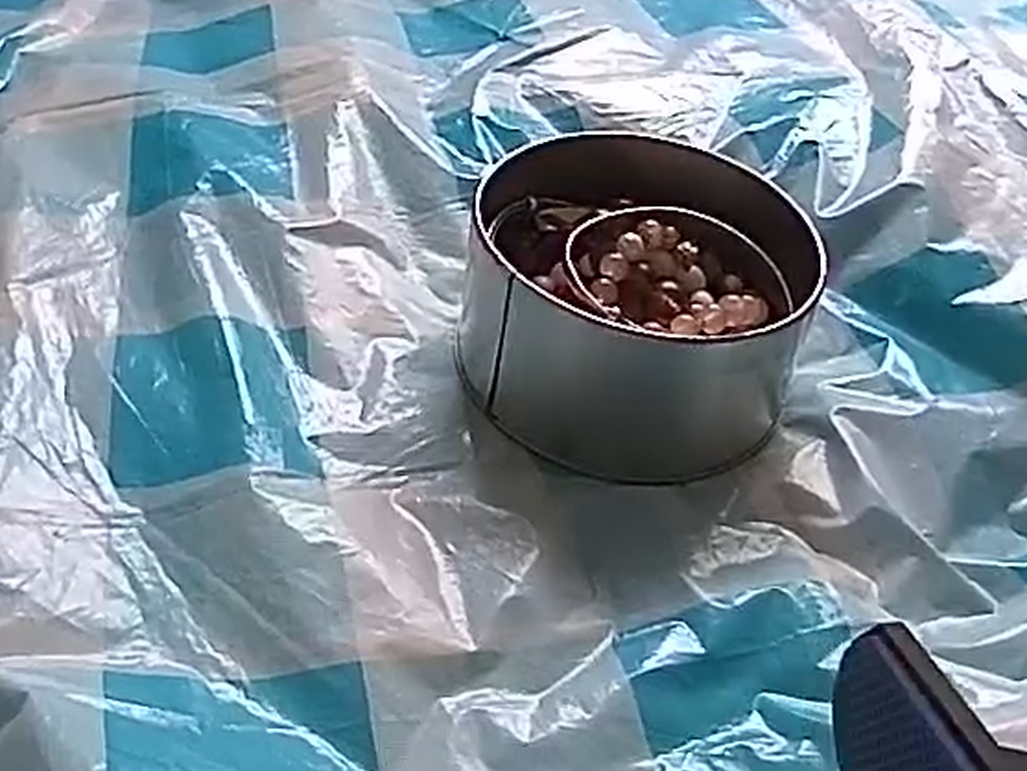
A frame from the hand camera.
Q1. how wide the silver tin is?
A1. 8.8 centimeters

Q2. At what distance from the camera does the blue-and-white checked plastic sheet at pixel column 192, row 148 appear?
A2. 37.7 centimeters

